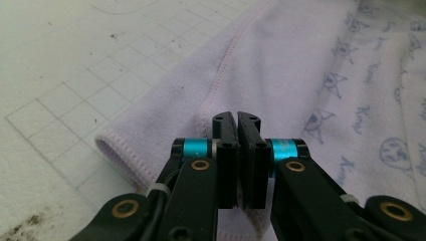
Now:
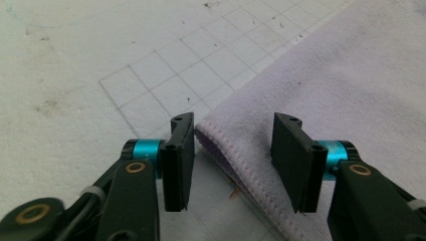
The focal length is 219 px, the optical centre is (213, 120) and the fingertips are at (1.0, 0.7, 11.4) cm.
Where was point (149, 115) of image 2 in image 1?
[58, 140]
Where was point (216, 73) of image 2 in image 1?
[121, 95]
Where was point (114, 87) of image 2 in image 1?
[21, 121]
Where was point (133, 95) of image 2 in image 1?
[41, 125]
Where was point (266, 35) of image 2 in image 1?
[166, 56]
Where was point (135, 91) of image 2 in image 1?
[43, 121]
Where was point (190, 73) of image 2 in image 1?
[97, 98]
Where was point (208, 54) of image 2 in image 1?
[114, 79]
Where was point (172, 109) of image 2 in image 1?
[80, 132]
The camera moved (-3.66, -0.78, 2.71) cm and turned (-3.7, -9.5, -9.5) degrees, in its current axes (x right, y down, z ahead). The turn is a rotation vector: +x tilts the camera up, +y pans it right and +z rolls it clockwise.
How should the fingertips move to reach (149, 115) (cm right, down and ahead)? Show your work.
Match in image 1: (58, 140)
Lens distortion: small
With the camera's turn undone = (58, 140) rotated by (3.7, 9.5, 9.5) degrees = (107, 104)
Parallax in x = 107 - 149 = -42 px
Pixels from centre = 107 - 213 = -106 px
Depth = (focal length * move right - pixels from centre * move ahead) / parallax = (219 * (-3.66) - (-106) * 2.71) / (-42) = (-801.54 - (-287.26)) / (-42) = -514.28 / (-42) = 12.2 cm
Right of the camera = (x - centre x) * depth / focal length = (149 - 213) * 12.2 / 219 = -3.6 cm
Down from the camera = (y - centre y) * depth / focal length = (115 - 120) * 12.2 / 219 = -0.3 cm
From the fingertips = (right, down, depth) - fingertips = (-3.6, -0.3, 12.2) - (1.0, 0.7, 11.4) = (-4.6, -1.0, 0.8) cm
Between the fingers? maybe
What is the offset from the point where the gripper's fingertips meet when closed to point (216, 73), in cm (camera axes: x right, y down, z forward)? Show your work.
Match in image 1: (121, 95)
Lens distortion: small
With the camera's turn undone = (121, 95) rotated by (3.7, 9.5, 9.5) degrees = (167, 71)
Parallax in x = 167 - 216 = -49 px
Pixels from centre = 167 - 213 = -46 px
Depth = (focal length * move right - pixels from centre * move ahead) / parallax = (219 * (-3.66) - (-46) * 2.71) / (-49) = (-801.54 - (-124.66)) / (-49) = -676.88 / (-49) = 13.8 cm
Right of the camera = (x - centre x) * depth / focal length = (216 - 213) * 13.8 / 219 = 0.2 cm
Down from the camera = (y - centre y) * depth / focal length = (73 - 120) * 13.8 / 219 = -3.0 cm
From the fingertips = (right, down, depth) - fingertips = (0.2, -3.0, 13.8) - (1.0, 0.7, 11.4) = (-0.8, -3.7, 2.4) cm
Between the fingers? no
